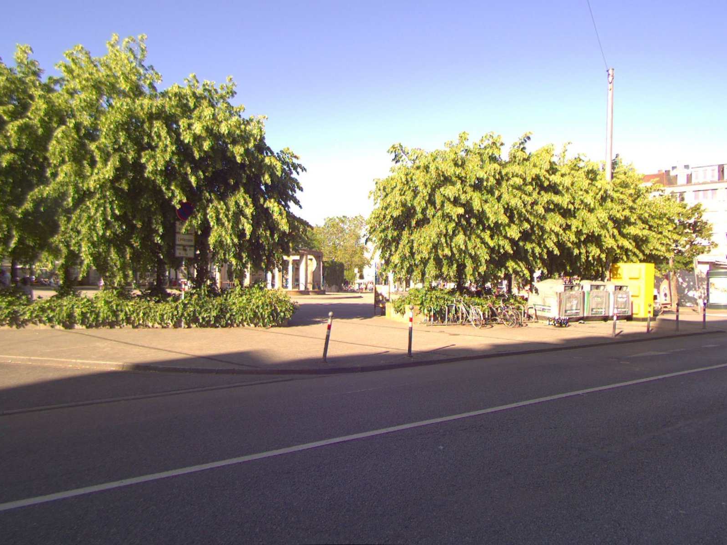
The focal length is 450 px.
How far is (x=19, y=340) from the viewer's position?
31.7 feet

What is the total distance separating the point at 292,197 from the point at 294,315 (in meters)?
4.22

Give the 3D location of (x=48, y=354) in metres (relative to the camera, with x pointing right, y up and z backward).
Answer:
(-5.98, -1.49, -8.29)

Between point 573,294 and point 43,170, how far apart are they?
17.9 m

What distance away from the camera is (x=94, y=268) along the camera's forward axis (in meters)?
12.9

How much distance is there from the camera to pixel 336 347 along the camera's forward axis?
10.1 metres

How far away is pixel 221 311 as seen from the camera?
13.7m

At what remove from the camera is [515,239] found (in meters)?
17.8

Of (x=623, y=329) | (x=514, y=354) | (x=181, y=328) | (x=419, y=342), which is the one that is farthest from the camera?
(x=623, y=329)

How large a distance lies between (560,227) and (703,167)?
68.9 m

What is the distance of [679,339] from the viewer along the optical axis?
13.1 meters

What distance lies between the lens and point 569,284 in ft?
57.6

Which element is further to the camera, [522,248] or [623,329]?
[522,248]

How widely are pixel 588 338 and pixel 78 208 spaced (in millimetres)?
14240

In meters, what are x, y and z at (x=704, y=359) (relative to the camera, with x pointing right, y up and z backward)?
(6.98, -1.72, -9.37)

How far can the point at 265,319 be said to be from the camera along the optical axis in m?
13.9

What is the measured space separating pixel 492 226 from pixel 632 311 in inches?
336

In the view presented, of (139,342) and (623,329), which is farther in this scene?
(623,329)

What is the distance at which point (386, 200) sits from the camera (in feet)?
54.7

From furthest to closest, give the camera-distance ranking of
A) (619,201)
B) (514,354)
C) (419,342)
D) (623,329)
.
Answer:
(619,201)
(623,329)
(419,342)
(514,354)

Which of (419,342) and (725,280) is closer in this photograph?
(419,342)

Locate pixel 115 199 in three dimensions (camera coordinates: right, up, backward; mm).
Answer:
(-6541, 1849, -11608)

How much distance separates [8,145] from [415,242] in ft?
40.7
